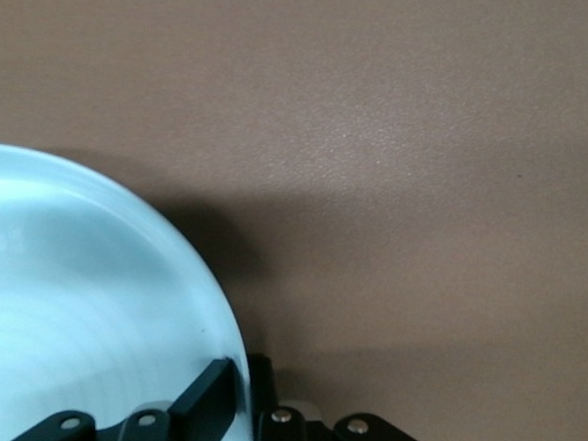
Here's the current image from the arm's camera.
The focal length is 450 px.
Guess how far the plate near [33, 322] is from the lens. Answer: 146 mm.
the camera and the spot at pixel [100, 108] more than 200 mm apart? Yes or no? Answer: No.
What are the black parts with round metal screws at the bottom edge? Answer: The gripper's fingers
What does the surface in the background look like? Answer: A plain, brownish, slightly shiny surface
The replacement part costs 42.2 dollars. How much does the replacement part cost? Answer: 42.2 dollars
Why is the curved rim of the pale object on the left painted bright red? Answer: The rim isn't red; it is a pale bluish white like the rest of the object.
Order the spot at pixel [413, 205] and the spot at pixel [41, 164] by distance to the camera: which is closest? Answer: The spot at pixel [41, 164].
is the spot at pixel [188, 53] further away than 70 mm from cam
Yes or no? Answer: Yes.
